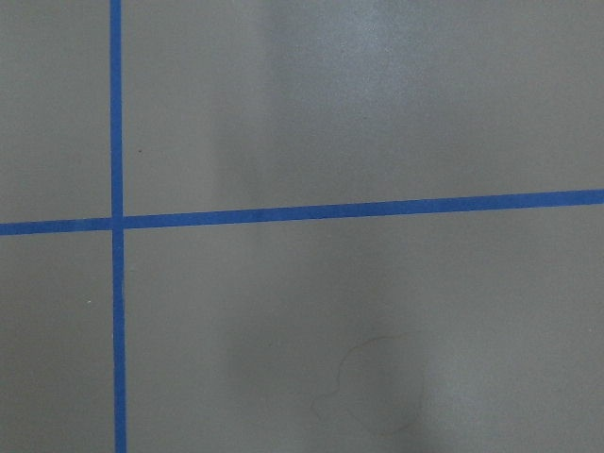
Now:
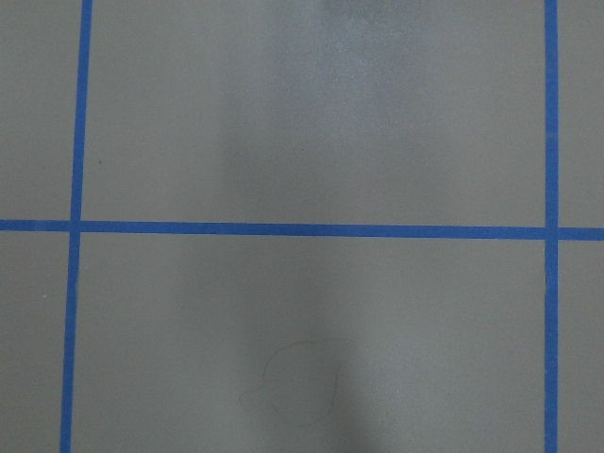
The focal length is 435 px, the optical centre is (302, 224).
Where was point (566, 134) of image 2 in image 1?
out of view
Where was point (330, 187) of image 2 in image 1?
[400, 158]
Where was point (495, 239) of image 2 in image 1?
[602, 204]
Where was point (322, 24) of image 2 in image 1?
out of view
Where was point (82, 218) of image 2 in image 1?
[125, 214]
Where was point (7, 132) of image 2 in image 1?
[39, 127]
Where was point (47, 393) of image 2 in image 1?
[98, 408]
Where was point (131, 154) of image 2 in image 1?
[173, 139]
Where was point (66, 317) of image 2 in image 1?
[114, 324]
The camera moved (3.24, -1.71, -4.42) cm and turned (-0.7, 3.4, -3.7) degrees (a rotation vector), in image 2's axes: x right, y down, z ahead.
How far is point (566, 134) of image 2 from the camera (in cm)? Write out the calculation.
Match in image 1: out of view, so can't triangulate
Estimated depth ≈ 36.1 cm
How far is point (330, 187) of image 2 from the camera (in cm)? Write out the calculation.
Match in image 1: (400, 158)
Lens distortion: small
Corrected for the turn = (400, 158) rotated by (0.7, -3.4, 3.7) degrees = (378, 159)
Shift in x = 378 - 330 = 48 px
Pixels from centre = 378 - 302 = 76 px
Depth = (focal length · move right - pixels from centre · move ahead) / shift = (435 · 3.24 - 76 · (-4.42)) / 48 = (1409.4 - (-335.92)) / 48 = 1745.32 / 48 = 36.4 cm
